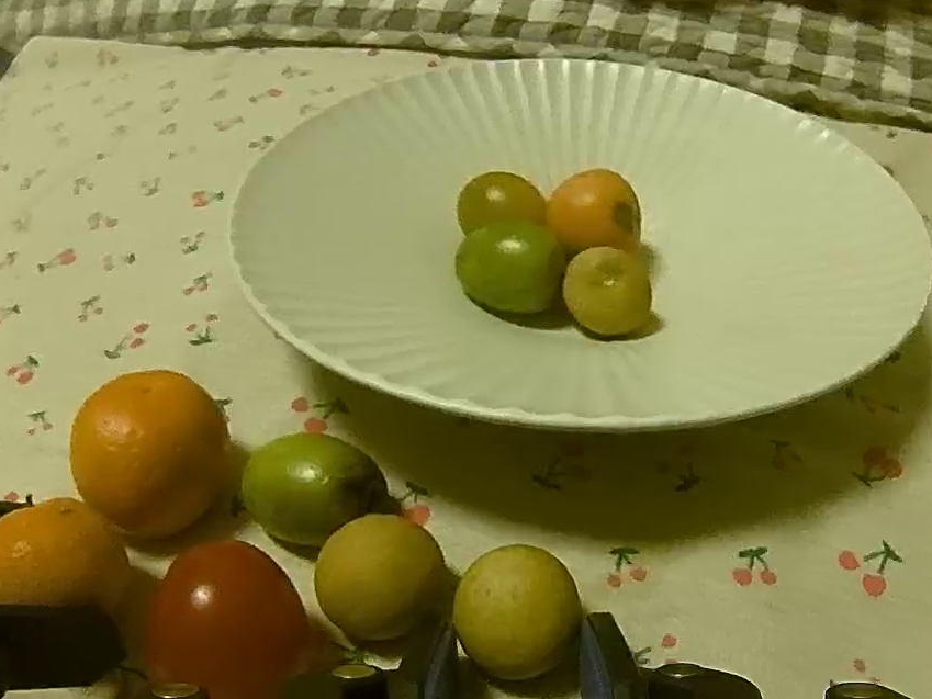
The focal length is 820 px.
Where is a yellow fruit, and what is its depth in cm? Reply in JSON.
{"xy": [518, 609], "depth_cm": 13.8}
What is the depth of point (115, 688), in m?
0.162
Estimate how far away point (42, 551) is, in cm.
14.7
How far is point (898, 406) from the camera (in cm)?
22.8
